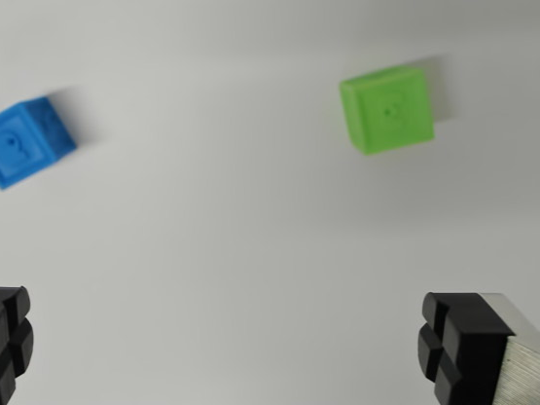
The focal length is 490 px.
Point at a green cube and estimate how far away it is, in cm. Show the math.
Pixel: (385, 102)
Edge pixels: (346, 119), (428, 99)
Size in pixels = sqrt((428 - 346)**2 + (119 - 99)**2) = 84 px
Actual size ~ 6.4 cm
Distance from the camera = focal length * actual size / size in pixels = 490 * 6.4 / 84 = 37.3 cm
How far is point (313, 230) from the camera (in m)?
0.457
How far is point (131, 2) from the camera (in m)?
0.413
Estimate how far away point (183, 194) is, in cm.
45.2
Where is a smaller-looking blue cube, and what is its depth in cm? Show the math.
Pixel: (24, 139)
Edge pixels: (4, 111), (38, 171)
Size in pixels = sqrt((38 - 4)**2 + (171 - 111)**2) = 69 px
Actual size ~ 5.2 cm
Distance from the camera = focal length * actual size / size in pixels = 490 * 5.2 / 69 = 36.9 cm
